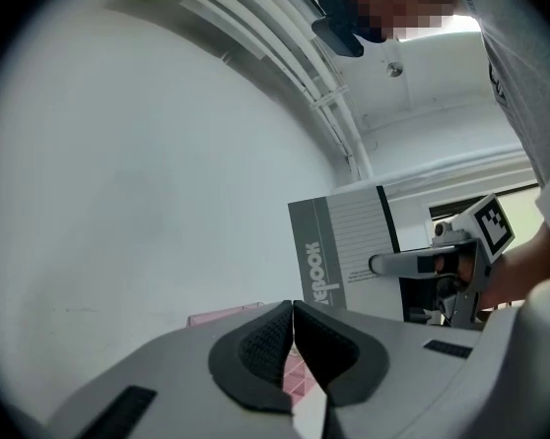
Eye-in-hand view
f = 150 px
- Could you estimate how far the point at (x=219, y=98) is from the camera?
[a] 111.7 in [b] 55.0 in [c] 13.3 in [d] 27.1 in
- d
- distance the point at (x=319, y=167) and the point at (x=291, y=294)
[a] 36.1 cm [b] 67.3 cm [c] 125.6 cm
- c
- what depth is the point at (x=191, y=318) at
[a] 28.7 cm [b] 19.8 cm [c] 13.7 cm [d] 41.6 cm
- d
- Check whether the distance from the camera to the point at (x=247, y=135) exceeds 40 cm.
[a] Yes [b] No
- a
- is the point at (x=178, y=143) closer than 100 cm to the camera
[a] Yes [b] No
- a
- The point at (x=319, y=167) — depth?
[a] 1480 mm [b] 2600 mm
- a
